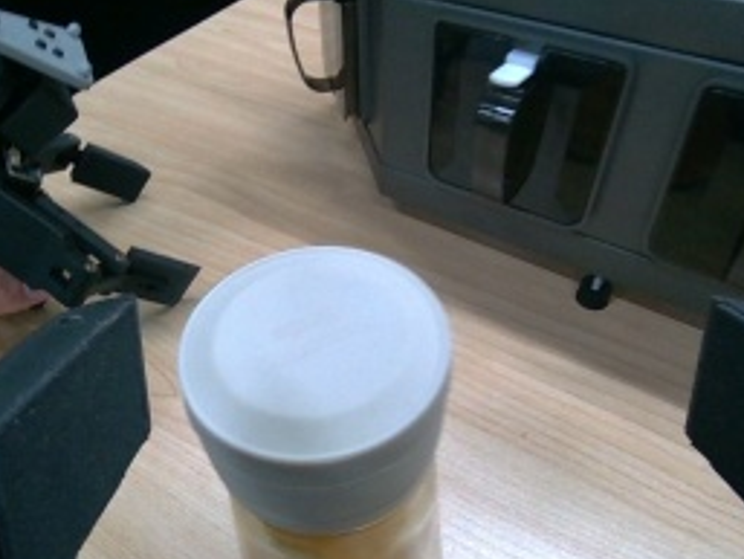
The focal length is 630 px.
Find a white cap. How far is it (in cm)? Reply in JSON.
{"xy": [316, 337], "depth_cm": 12.5}
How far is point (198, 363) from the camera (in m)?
0.12
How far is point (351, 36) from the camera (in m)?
0.30
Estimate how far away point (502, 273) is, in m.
0.32
